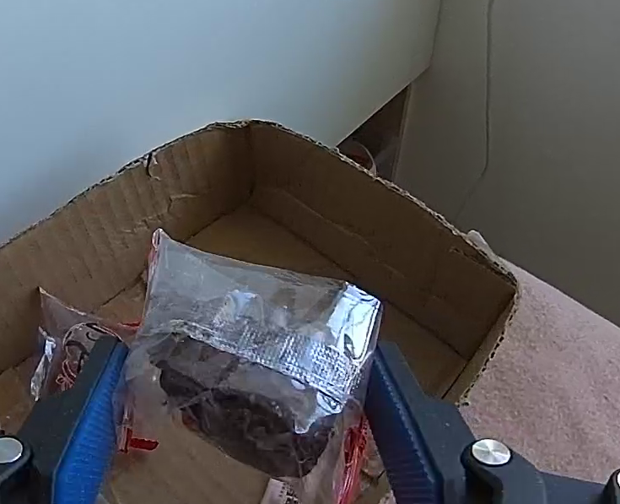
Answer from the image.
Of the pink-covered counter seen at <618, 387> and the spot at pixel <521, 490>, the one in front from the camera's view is the spot at pixel <521, 490>.
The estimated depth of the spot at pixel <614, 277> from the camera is 63 cm.
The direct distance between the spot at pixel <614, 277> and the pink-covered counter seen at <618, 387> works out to 47 cm.
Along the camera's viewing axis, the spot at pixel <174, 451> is 20 cm out.
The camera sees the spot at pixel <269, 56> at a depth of 37 cm.
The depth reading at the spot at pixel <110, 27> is 24 cm.
